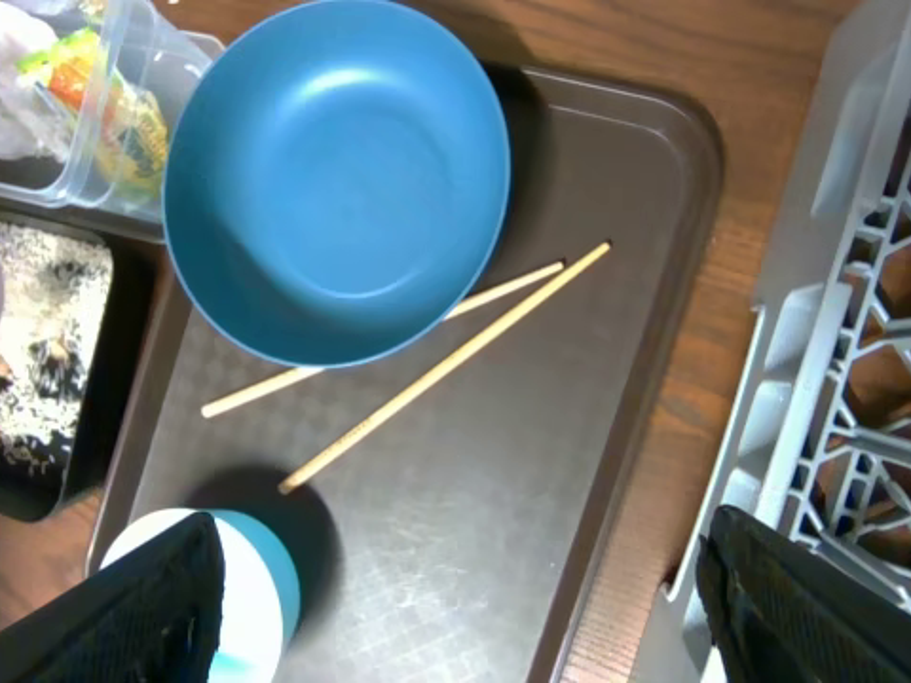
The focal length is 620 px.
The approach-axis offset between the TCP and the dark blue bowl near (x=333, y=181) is 31.2 cm.
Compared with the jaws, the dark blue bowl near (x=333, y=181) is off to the left.
